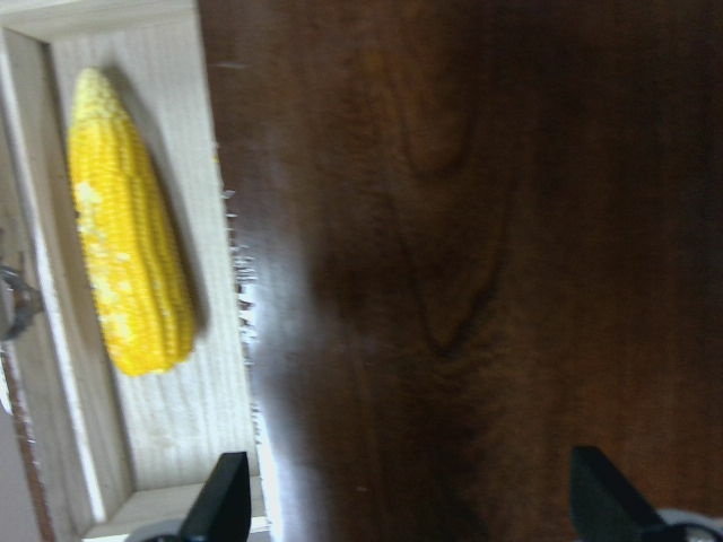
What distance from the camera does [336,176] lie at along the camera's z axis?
0.757 ft

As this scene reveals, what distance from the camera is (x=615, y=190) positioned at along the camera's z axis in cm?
23.4

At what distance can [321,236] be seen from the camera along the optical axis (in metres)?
0.234

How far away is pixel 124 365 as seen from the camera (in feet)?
0.944

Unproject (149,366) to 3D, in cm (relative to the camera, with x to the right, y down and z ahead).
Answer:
(-11.8, 5.1, 28.8)

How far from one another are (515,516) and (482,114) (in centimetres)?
19.0

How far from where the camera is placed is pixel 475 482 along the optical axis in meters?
0.251

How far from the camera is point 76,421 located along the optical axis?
1.068 feet

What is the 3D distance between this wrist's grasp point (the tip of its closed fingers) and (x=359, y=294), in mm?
92

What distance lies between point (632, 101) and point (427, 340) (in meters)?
0.139

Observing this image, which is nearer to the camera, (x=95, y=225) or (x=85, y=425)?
(x=95, y=225)

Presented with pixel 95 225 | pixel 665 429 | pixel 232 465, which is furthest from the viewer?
pixel 95 225

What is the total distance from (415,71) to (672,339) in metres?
0.171

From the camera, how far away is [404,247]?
23.5cm

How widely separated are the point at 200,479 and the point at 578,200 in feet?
0.999

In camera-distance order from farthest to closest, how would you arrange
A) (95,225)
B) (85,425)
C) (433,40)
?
1. (85,425)
2. (95,225)
3. (433,40)

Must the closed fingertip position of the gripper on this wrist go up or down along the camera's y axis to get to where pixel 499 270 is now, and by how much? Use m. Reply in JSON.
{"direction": "up", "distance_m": 0.059}

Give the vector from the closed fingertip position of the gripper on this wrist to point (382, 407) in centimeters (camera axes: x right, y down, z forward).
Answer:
(-0.4, 0.5, 8.5)

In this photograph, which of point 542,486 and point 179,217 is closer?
point 542,486

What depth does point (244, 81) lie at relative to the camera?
8.90 inches

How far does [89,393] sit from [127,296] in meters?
0.097

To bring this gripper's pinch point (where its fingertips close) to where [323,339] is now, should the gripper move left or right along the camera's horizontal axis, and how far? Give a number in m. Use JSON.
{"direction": "left", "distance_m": 0.031}

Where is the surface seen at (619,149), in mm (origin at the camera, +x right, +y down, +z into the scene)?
(113, -55, 232)

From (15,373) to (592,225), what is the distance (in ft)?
1.035

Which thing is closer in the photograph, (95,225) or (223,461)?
(223,461)

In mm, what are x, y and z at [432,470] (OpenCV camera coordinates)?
(32, 94, 250)

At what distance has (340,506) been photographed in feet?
0.822
